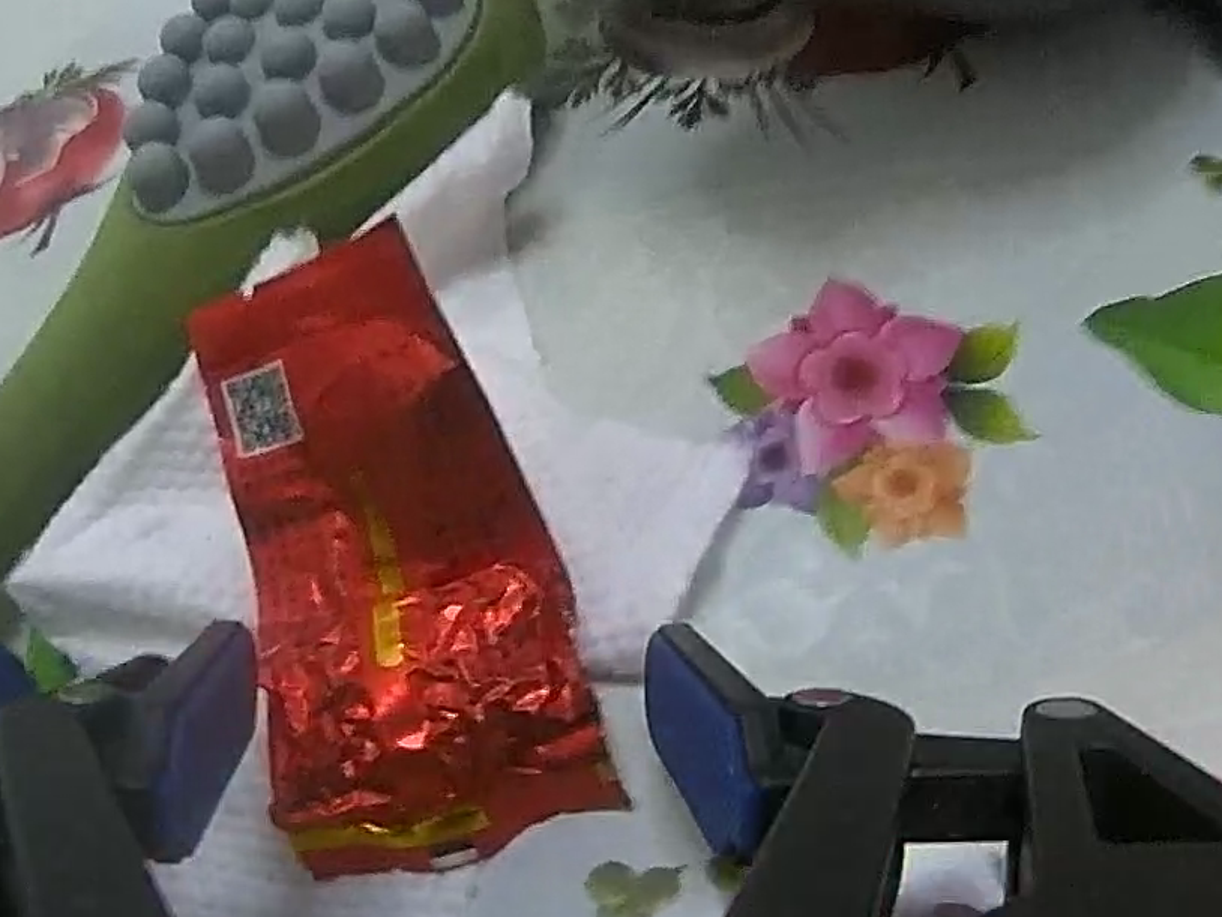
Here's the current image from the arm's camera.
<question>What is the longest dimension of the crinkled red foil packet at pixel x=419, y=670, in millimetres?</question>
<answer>102</answer>
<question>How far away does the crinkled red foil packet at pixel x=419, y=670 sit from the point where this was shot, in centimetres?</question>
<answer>16.7</answer>
